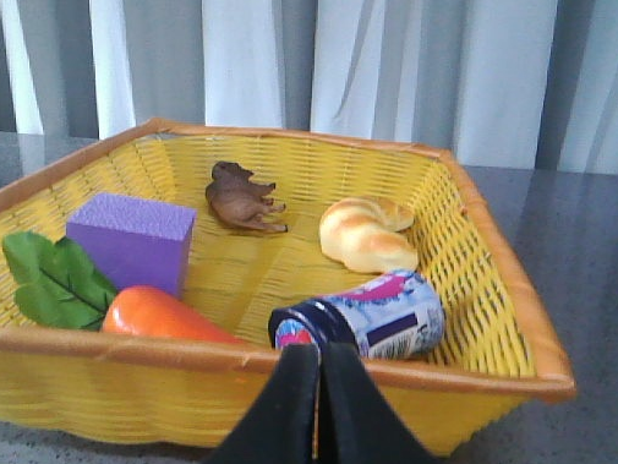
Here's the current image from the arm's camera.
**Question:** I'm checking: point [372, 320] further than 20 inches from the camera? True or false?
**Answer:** False

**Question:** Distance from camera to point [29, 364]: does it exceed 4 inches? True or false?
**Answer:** True

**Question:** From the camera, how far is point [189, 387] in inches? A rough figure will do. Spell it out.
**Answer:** Nine inches

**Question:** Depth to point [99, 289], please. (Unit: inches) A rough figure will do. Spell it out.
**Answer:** Twelve inches

